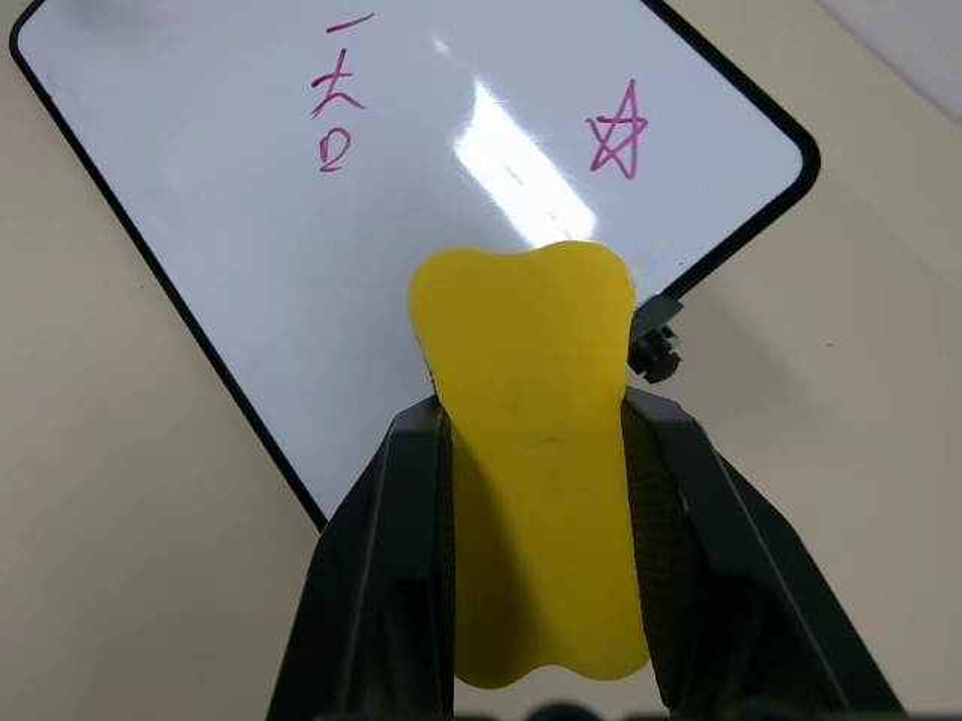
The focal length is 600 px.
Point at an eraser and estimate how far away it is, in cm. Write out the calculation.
Pixel: (534, 452)
Edges: (519, 253), (546, 664)
Span in pixels = √((546 - 519)² + (664 - 253)²) = 412 px
True span ≈ 6.2 cm
Depth = focal length × true span / span in pixels = 600 × 6.2 / 412 = 9.0 cm
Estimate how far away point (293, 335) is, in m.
0.211
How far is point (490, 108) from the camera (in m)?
0.200
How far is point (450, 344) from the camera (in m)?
0.092
